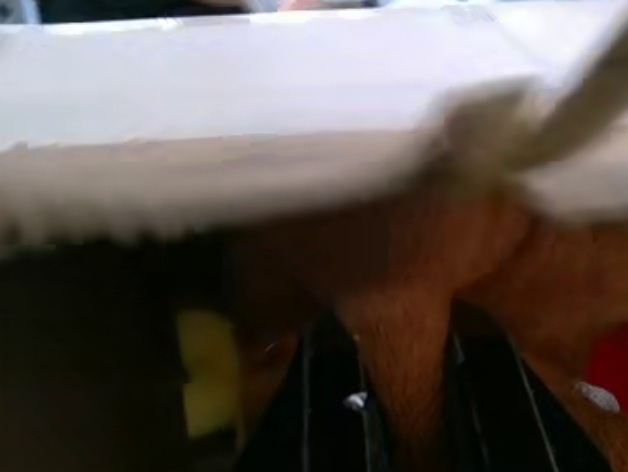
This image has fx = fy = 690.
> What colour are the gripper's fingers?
The gripper's fingers are black.
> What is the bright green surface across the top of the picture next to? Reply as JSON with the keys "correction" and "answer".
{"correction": "The surface across the top is white, not bright green.", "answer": "It is next to a dark area and a furry orange-brown object below it."}
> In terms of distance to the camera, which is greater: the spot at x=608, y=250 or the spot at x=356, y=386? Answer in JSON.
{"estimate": "spot at x=608, y=250"}
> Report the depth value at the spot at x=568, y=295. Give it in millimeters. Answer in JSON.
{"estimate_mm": 104}
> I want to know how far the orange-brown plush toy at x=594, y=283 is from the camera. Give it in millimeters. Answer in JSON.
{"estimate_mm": 104}
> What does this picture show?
A blurry close-up shows black gripper fingers at a furry orange-brown object, beneath a white surface with a beige edge.
